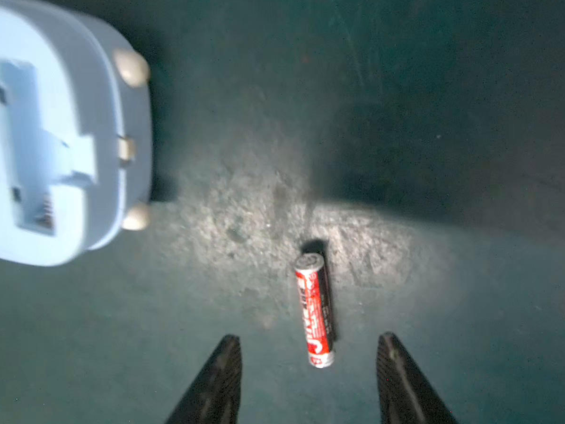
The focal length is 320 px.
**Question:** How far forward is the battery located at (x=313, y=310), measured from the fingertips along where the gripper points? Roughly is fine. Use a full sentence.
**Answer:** Counting only the direction the gripper points, the battery located at (x=313, y=310) is ahead of the jaw tips by 39 millimetres.

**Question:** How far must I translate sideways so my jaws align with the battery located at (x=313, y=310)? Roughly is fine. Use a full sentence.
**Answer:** Compared with the fingertips, the battery located at (x=313, y=310) sits off to the side by 5 millimetres right.

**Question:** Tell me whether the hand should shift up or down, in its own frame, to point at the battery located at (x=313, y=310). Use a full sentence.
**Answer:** In the end effector's frame, pointing straight at the battery located at (x=313, y=310) requires the gripper to move down.

